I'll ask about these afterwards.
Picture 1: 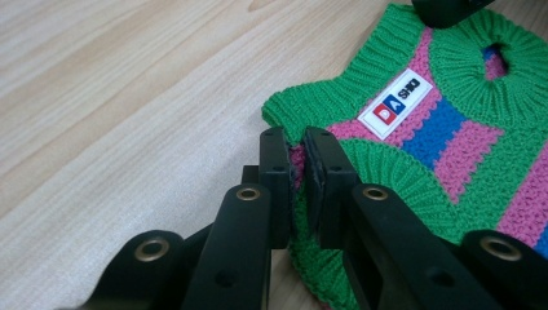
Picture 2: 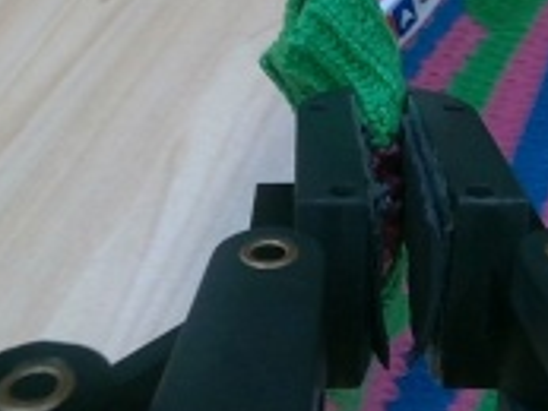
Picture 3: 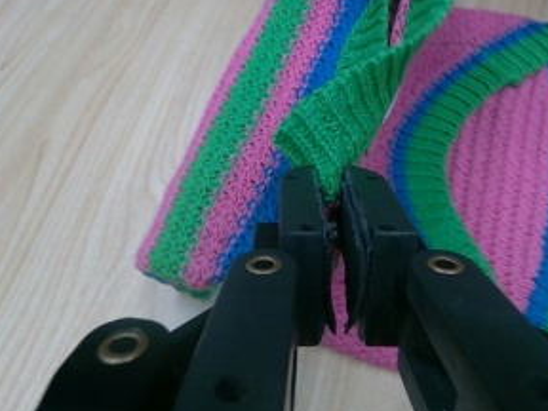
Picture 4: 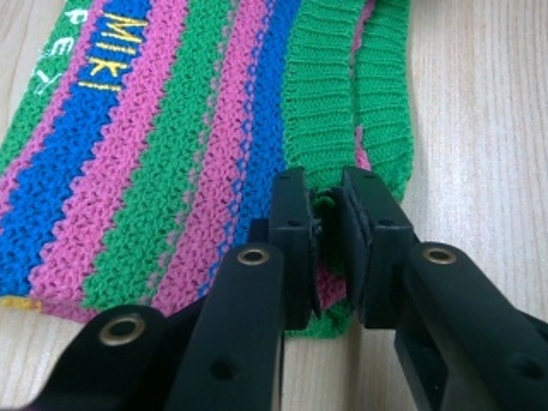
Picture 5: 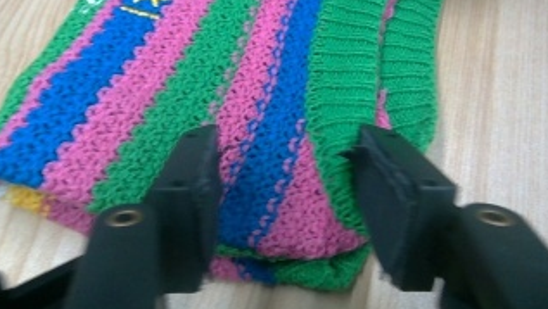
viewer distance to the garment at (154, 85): 11.2 centimeters
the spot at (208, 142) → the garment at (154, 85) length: 3.4 centimeters
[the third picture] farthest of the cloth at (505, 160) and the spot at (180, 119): The spot at (180, 119)
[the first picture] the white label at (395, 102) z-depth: 11.2 centimeters
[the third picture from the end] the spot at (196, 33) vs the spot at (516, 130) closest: The spot at (516, 130)
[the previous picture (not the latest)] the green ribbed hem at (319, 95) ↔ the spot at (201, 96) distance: 3.8 centimeters
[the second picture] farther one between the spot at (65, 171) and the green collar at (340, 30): The spot at (65, 171)
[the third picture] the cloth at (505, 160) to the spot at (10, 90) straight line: 26.4 centimeters
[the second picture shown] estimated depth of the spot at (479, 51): 20.1 centimeters
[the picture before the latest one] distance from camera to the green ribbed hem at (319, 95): 11.6 centimeters
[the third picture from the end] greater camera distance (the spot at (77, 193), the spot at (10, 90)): The spot at (10, 90)
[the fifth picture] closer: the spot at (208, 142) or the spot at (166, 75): The spot at (208, 142)
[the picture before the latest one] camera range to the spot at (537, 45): 13.0 centimeters
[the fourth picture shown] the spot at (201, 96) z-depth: 12.2 centimeters
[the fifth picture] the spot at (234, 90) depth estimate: 12.1 centimeters
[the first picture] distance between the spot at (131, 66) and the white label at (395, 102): 11.8 centimeters
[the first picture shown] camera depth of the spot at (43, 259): 9.7 centimeters
